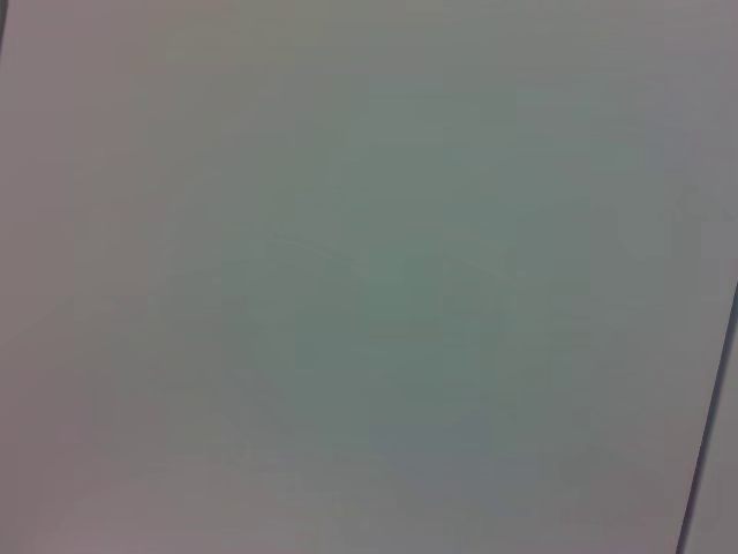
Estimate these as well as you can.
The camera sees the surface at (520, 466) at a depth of 34 centimeters.
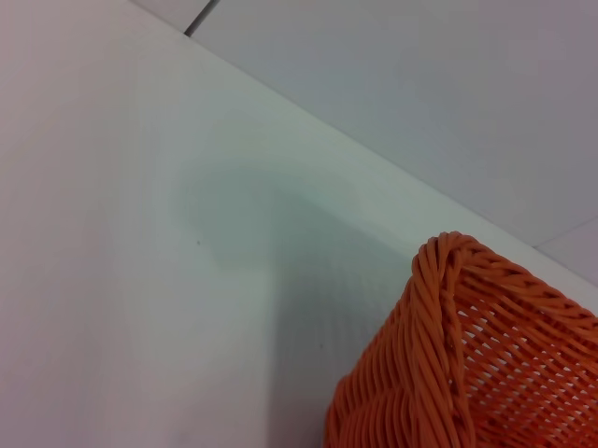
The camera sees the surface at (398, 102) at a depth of 42 centimeters.
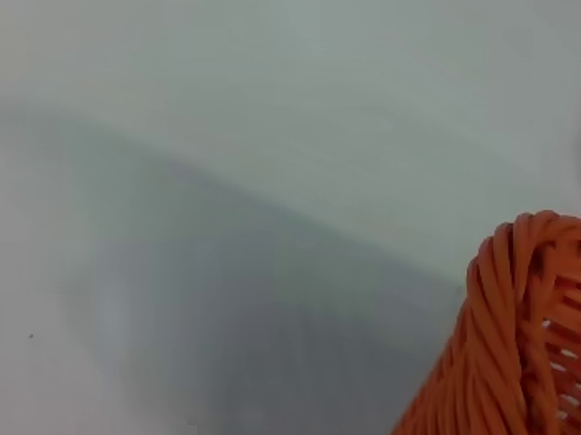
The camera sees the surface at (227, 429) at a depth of 32 centimeters.
